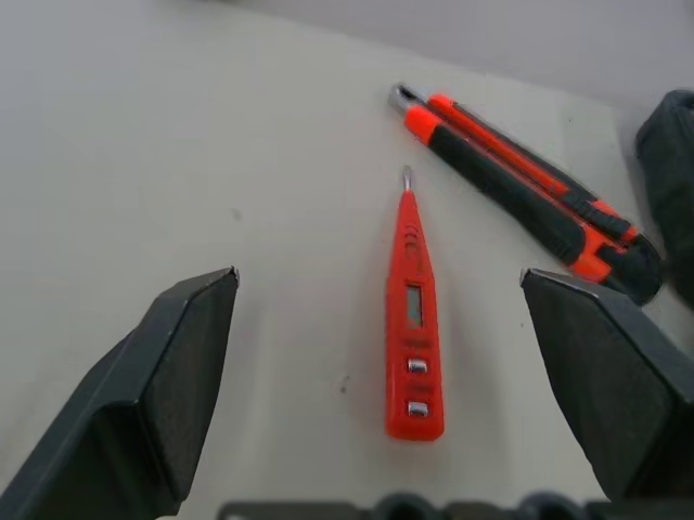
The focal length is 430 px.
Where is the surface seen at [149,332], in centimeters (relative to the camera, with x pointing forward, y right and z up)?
(6.8, -3.1, -1.1)

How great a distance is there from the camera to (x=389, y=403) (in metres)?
0.126

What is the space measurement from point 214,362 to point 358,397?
5.9 cm

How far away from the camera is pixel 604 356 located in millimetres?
71

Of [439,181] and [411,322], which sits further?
[439,181]

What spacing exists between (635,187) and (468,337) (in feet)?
0.509

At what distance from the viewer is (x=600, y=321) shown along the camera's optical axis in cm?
7.2

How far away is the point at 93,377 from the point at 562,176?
0.675ft

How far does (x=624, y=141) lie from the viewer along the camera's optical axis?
0.829 ft

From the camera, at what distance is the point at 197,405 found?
0.247 ft

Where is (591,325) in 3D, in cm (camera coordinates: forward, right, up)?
(7.5, 4.3, -1.1)

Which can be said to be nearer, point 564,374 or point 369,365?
point 564,374

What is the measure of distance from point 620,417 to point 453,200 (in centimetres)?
13.5

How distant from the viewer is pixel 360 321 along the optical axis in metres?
0.144

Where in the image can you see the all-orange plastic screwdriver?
(413, 313)

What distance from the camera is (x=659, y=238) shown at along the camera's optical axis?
0.211 m

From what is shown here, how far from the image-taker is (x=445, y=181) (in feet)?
0.652

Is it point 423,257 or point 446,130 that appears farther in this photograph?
point 446,130
